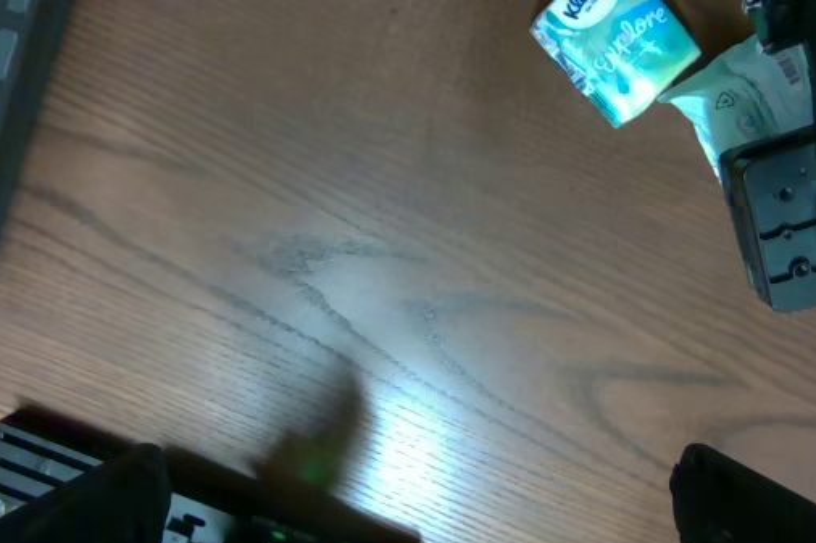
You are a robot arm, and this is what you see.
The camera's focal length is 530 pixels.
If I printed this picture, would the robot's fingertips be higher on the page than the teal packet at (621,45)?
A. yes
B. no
B
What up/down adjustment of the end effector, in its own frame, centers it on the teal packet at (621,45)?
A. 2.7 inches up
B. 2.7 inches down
A
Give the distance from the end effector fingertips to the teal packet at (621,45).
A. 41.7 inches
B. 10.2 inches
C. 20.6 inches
B
